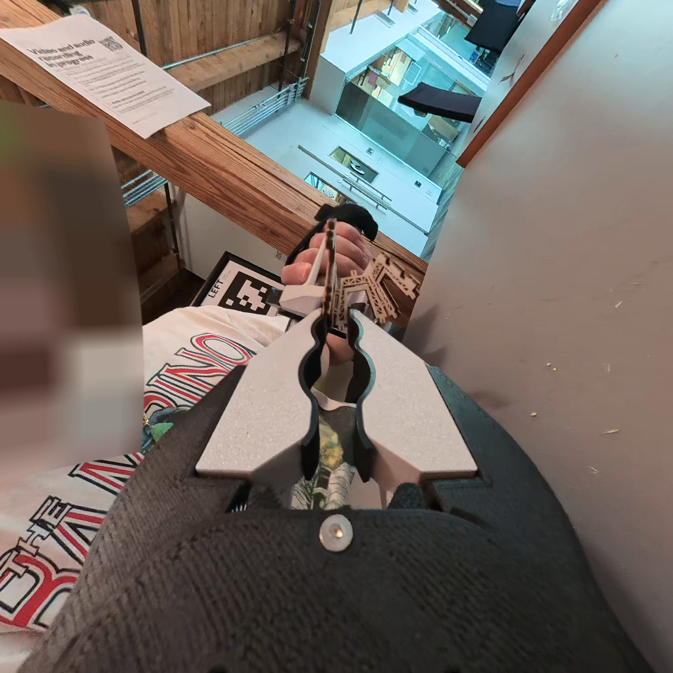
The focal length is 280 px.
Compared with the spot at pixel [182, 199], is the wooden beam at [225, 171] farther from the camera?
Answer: no
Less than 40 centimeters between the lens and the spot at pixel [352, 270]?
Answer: yes
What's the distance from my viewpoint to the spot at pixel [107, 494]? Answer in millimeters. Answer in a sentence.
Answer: The spot at pixel [107, 494] is at a depth of 251 millimeters.
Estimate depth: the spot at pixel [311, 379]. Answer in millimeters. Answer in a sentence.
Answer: The distance between the lens and the spot at pixel [311, 379] is 105 millimeters.
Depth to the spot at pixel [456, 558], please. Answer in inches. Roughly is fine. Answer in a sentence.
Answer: From where the picture was taken, the spot at pixel [456, 558] is about 2 inches away.
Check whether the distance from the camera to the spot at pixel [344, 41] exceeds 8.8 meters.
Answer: no
